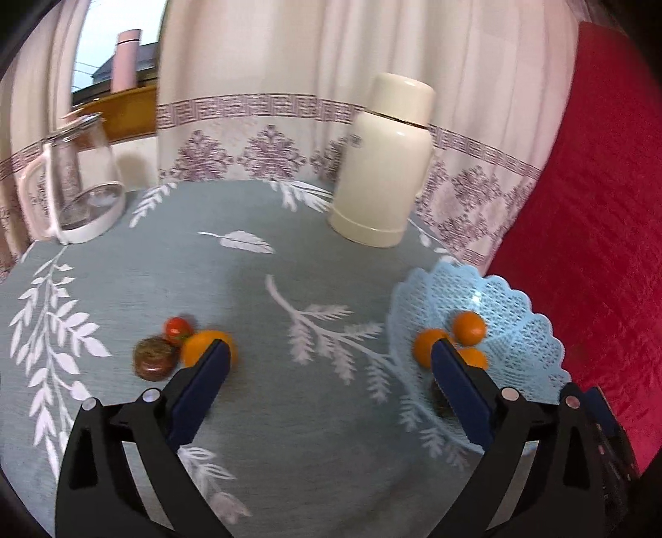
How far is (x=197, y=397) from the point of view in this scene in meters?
0.075

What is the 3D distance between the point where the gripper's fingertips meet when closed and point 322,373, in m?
0.089

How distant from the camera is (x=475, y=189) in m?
0.647

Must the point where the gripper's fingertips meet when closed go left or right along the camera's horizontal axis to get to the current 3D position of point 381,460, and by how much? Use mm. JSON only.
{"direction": "right", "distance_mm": 40}

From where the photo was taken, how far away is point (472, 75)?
0.448 m

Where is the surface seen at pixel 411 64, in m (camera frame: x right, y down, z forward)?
(0.189, -0.472, 0.415)

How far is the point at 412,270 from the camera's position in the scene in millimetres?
335

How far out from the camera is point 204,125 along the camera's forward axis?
0.410 metres

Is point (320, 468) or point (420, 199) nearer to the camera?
point (320, 468)

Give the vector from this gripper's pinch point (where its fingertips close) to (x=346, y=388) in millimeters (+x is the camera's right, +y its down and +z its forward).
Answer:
(16, 63, 64)

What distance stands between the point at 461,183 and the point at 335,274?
0.591m

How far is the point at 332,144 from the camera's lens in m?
0.538

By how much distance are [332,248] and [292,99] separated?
323 mm

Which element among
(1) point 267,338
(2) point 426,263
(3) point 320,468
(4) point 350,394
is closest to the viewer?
(3) point 320,468

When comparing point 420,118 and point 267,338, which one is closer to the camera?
point 267,338

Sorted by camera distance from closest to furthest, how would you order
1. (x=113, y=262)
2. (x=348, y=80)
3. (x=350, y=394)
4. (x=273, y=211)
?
(x=350, y=394), (x=113, y=262), (x=273, y=211), (x=348, y=80)

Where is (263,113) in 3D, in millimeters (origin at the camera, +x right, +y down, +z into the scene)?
(-130, -317, 430)

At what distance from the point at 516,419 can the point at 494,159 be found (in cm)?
79.0

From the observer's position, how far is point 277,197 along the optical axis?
16.83 inches

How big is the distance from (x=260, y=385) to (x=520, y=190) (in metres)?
1.090

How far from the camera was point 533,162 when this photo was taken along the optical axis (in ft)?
2.234

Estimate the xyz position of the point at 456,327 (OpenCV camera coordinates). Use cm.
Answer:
(13.6, 6.0, 24.2)

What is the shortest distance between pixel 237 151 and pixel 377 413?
0.525 metres

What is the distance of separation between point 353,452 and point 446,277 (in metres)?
0.206

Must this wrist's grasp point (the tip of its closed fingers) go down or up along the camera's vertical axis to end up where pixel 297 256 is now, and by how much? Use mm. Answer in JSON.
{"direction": "up", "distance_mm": 53}

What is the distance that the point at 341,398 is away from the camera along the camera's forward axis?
0.188m

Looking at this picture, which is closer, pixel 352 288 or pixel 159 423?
pixel 159 423
